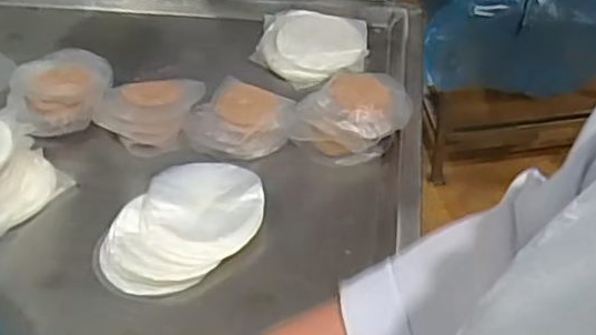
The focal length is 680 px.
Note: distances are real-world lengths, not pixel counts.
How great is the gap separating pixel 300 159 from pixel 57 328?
32.2cm

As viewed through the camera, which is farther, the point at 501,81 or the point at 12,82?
the point at 501,81

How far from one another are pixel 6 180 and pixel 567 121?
1.467 meters

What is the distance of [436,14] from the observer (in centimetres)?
141.4

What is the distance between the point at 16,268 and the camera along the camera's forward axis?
2.427 ft

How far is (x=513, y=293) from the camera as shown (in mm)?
244

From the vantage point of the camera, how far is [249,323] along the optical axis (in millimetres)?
690

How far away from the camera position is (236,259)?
715 mm

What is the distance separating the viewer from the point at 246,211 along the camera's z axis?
0.734 metres

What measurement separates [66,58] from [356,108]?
1.361ft

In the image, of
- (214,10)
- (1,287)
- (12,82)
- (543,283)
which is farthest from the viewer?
(214,10)

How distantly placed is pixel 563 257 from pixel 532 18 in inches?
52.61

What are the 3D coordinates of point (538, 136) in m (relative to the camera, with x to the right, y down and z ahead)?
(0.672, -0.084, 1.842)

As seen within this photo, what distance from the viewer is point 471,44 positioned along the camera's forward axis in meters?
1.445

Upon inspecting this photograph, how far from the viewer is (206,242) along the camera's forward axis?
715 mm

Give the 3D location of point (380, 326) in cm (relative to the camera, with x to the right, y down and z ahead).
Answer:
(5.0, 9.5, 41.0)

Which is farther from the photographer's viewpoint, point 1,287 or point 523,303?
point 1,287

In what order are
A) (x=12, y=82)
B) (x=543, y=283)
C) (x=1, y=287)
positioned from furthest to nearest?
(x=12, y=82)
(x=1, y=287)
(x=543, y=283)

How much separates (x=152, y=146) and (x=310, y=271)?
268 millimetres

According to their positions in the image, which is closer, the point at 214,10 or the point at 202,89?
the point at 202,89

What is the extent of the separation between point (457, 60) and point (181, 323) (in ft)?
3.224

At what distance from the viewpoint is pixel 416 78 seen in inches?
36.16

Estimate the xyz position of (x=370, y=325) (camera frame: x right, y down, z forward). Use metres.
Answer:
(0.044, 0.095, 0.413)
